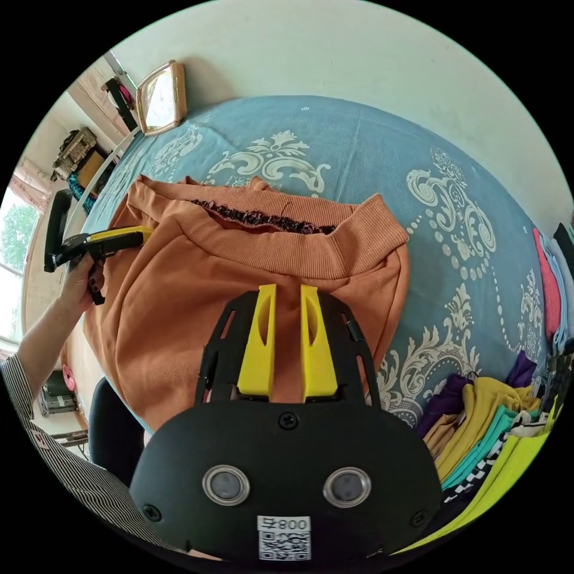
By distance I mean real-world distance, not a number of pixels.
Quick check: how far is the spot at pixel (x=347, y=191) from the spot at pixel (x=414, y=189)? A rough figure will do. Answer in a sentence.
Measured in 3D, the distance from the spot at pixel (x=347, y=191) to the spot at pixel (x=414, y=189) is 146 mm.

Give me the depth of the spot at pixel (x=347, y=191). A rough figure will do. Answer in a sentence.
The spot at pixel (x=347, y=191) sits 256 mm from the camera.

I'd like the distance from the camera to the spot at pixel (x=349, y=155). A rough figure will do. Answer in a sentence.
The spot at pixel (x=349, y=155) has a depth from the camera of 270 mm.

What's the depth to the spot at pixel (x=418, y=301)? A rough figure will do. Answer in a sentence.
By my estimate, the spot at pixel (x=418, y=301) is 204 mm from the camera.

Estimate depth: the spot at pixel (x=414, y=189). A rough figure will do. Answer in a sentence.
The spot at pixel (x=414, y=189) lies at roughly 239 mm from the camera.

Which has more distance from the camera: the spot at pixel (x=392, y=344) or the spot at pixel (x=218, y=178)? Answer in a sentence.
Of the spot at pixel (x=218, y=178) and the spot at pixel (x=392, y=344), the more remote from the camera is the spot at pixel (x=218, y=178).

